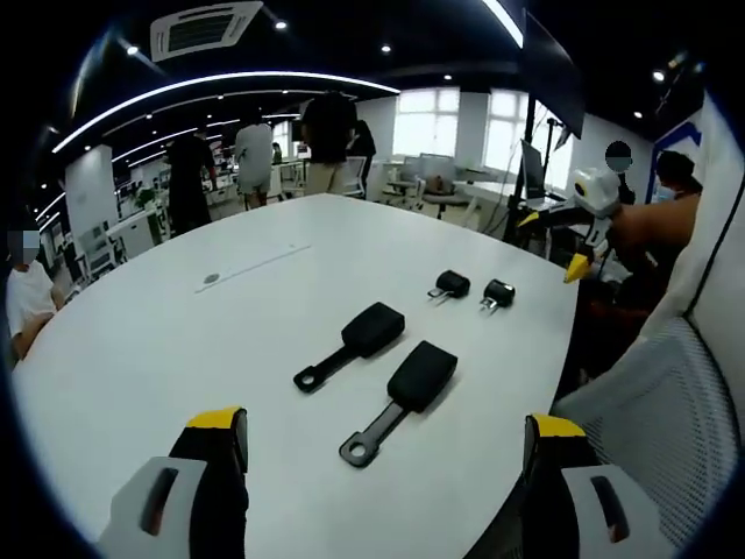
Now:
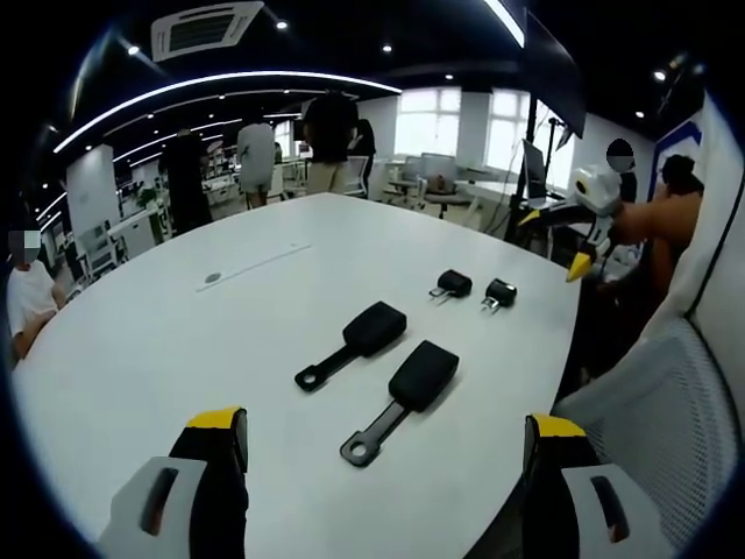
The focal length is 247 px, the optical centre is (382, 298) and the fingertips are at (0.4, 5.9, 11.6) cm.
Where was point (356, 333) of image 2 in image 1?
[355, 334]
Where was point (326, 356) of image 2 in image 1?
[325, 357]
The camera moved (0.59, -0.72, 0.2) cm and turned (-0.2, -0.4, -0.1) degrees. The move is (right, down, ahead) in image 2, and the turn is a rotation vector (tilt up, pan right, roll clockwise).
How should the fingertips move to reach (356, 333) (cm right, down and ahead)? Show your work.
Same point in image 1: (355, 334)
Lens distortion: small
Without the rotation = (355, 334) rotated by (0.2, 0.4, 0.1) degrees = (357, 333)
Disparity in x = 357 − 356 = 1 px, too small to triangulate
Estimated depth ≈ 29.3 cm
Right of the camera = (x − centre x) × depth ÷ focal length = (356 − 382) × 29.3 ÷ 247 = -3.1 cm
Down from the camera = (y − centre y) × depth ÷ focal length = (333 − 298) × 29.3 ÷ 247 = 4.2 cm
From the fingertips = (right, down, depth) − fingertips = (-3.1, 4.2, 29.3) − (0.4, 5.9, 11.6) = (-3.5, -1.7, 17.7) cm
Between the fingers? no
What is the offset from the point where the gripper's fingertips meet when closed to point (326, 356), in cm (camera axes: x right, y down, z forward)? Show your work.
Same point in image 1: (325, 357)
Lens distortion: small
Without the rotation = (325, 357) rotated by (0.2, 0.4, 0.1) degrees = (327, 356)
Disparity in x = 327 − 326 = 1 px, too small to triangulate
Estimated depth ≈ 29.1 cm
Right of the camera ≈ -6.9 cm
Down from the camera ≈ 7.2 cm
From the fingertips = (right, down, depth) − fingertips = (-6.9, 7.2, 29.1) − (0.4, 5.9, 11.6) = (-7.3, 1.3, 17.5) cm
Between the fingers? no
